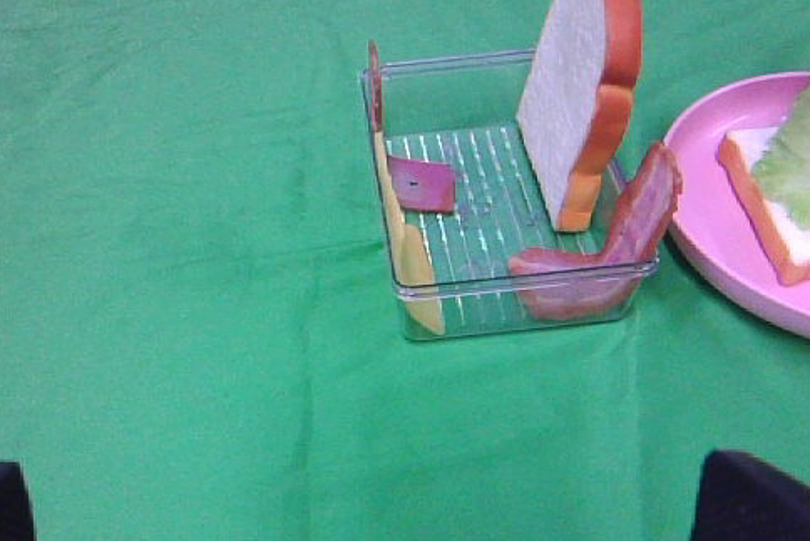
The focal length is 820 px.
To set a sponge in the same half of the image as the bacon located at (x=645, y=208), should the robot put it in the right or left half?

right

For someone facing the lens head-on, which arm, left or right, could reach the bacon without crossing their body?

left

